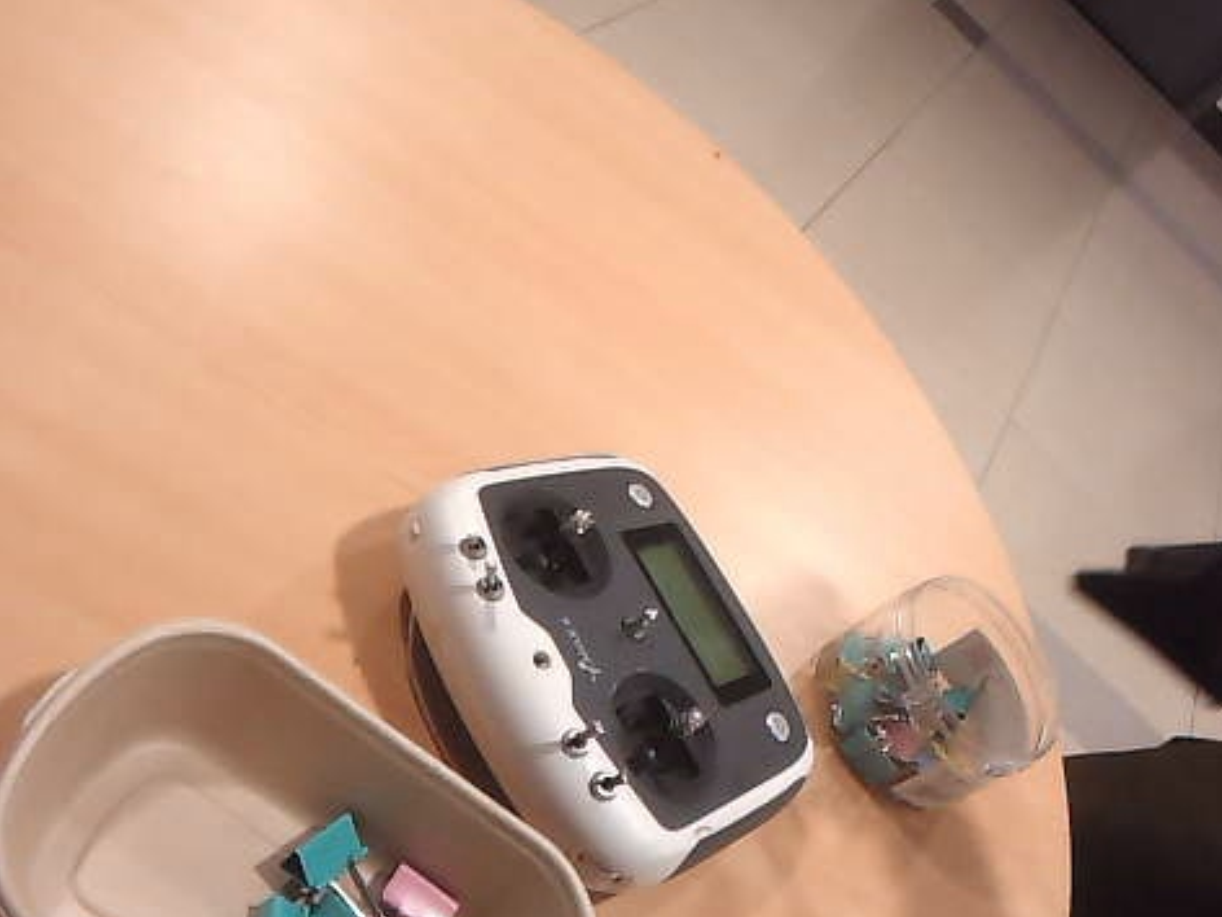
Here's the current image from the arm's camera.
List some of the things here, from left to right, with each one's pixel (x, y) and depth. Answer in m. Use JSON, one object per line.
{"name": "teal binder clip", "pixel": [327, 853], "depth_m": 0.384}
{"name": "white remote controller", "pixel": [594, 651], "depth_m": 0.440}
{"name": "clear plastic cup", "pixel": [938, 695], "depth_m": 0.540}

